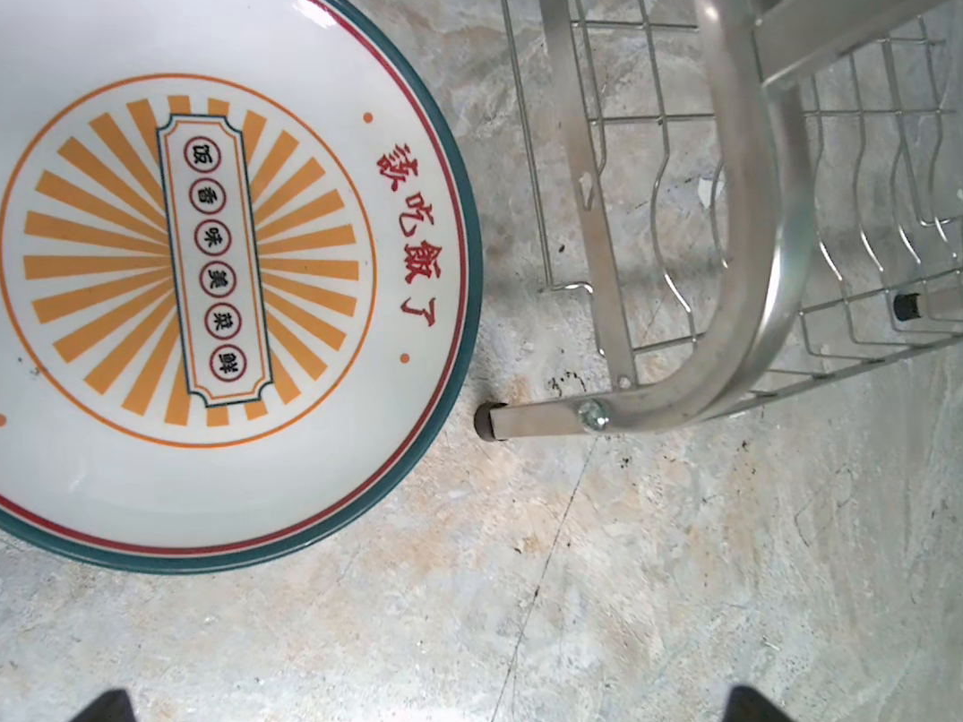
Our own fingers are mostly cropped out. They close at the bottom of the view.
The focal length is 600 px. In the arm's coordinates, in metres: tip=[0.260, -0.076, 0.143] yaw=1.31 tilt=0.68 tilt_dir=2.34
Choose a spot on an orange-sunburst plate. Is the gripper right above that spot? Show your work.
Orange-sunburst plate: pixel (147, 243)
Where the gripper would land: (275, 557)
Gap right in the image ≈ -0.047 m
Gap up in the image ≈ 0.103 m
Image right, in the arm's axes = (cos(yaw), sin(yaw)) = (cos(1.31), sin(1.31)) = (0.258, 0.966)
Image up, in the arm's axes = (-sin(yaw), cos(yaw)) = (-0.966, 0.258)
Move = gap right · image right + gap up · image up = -0.047 · (0.258, 0.966) + 0.103 · (-0.966, 0.258) = (-0.112, -0.019) m
Goal = tip + move = (0.260, -0.076) + (-0.112, -0.019) = (0.148, -0.095) m
Distance to move = √((-0.112)² + (-0.019)²) = 0.114 m
Lined up (within 0.02 m)? 0.114 ≥ 0.02, so no
